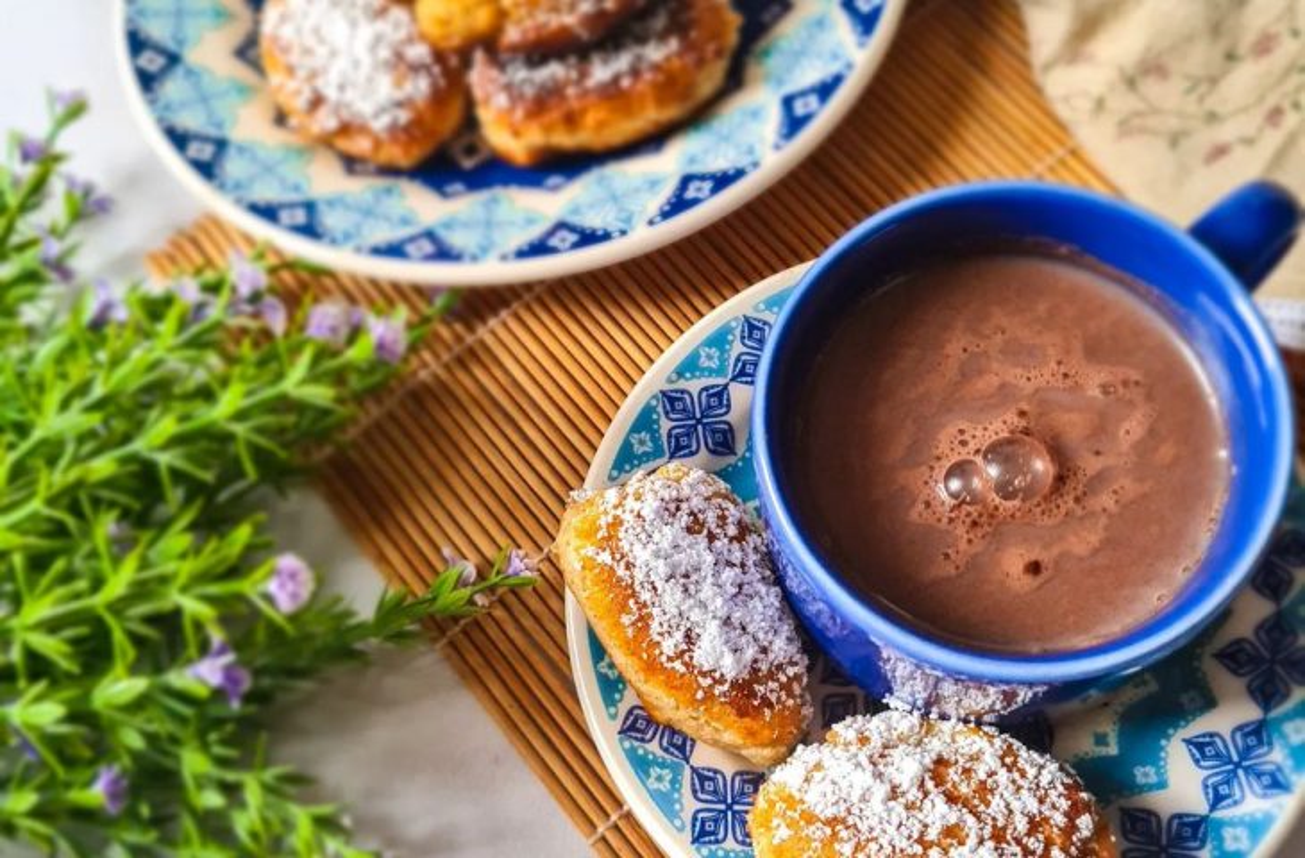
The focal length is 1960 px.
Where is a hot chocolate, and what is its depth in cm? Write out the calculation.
Position in the image: (1012, 453)
Edges: (801, 403), (1220, 503)
Size in pixels = √((1220 − 801)² + (503 − 403)²) = 431 px
Actual size ≈ 8.0 cm
Distance = focal length × actual size / size in pixels = 1960 × 8.0 / 431 = 36.4 cm
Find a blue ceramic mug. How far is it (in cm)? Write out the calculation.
Position in the image: (1196, 311)
Edges: (832, 655), (1261, 183)
Size in pixels = √((1261 − 832)² + (655 − 183)²) = 638 px
Actual size ≈ 11.5 cm
Distance = focal length × actual size / size in pixels = 1960 × 11.5 / 638 = 35.3 cm
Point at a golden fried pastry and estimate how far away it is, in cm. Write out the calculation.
Position in the image: (689, 608)
Edges: (614, 490), (785, 755)
Size in pixels = √((785 − 614)² + (755 − 490)²) = 315 px
Actual size ≈ 5.9 cm
Distance = focal length × actual size / size in pixels = 1960 × 5.9 / 315 = 36.7 cm
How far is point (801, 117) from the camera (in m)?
0.427
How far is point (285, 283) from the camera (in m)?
0.445
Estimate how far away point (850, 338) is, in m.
0.373
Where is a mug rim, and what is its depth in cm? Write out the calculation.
Position in the image: (1025, 664)
Edges: (762, 369), (1261, 551)
Size in pixels = √((1261 − 762)² + (551 − 369)²) = 531 px
Actual size ≈ 9.2 cm
Distance = focal length × actual size / size in pixels = 1960 × 9.2 / 531 = 34.0 cm
